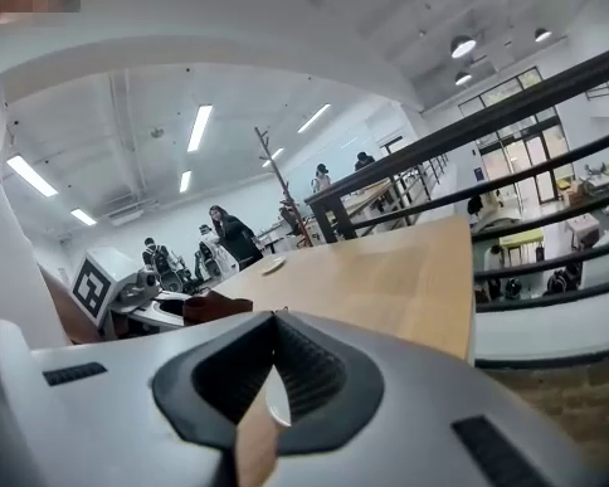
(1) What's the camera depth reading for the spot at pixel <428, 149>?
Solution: 0.58 meters
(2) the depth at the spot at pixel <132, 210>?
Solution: 4.01 meters
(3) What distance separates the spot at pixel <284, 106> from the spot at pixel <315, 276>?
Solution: 4.88 meters
